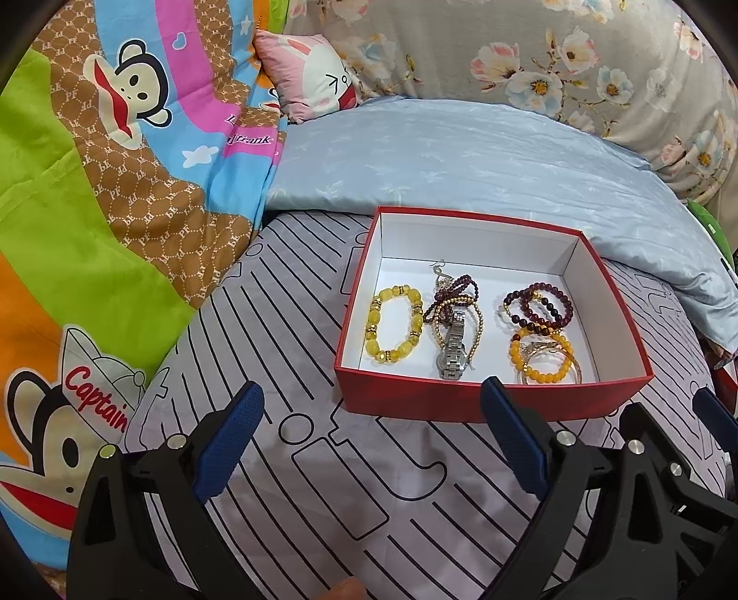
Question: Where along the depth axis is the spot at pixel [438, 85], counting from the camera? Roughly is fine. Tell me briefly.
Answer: About 793 millimetres.

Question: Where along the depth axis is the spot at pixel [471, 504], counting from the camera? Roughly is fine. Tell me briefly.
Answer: About 143 millimetres.

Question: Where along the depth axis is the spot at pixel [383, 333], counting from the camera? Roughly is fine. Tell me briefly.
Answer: About 242 millimetres.

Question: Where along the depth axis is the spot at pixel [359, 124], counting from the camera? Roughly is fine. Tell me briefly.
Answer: About 619 millimetres.

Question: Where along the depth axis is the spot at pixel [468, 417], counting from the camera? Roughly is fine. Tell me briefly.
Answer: About 174 millimetres.

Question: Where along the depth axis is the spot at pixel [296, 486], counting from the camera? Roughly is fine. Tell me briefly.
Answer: About 157 millimetres.

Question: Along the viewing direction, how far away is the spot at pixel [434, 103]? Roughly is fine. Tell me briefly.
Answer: Depth: 795 millimetres.

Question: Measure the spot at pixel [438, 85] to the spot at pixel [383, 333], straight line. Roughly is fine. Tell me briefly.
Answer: Somewhere around 1006 millimetres.

